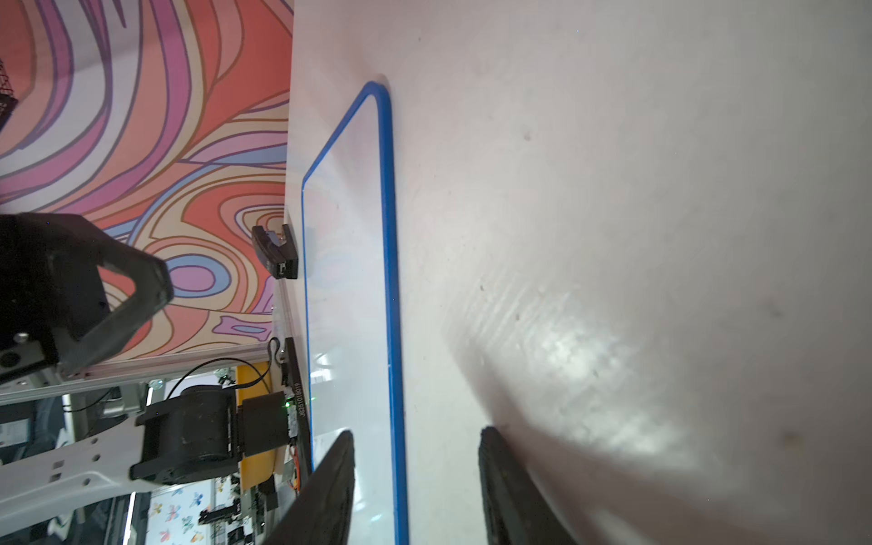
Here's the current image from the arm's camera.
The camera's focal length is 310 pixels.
fingertip approach offset of the blue-framed whiteboard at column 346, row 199 ... 146 millimeters.
claw alignment to the blue-framed whiteboard ... Left 53 millimeters and up 36 millimeters.
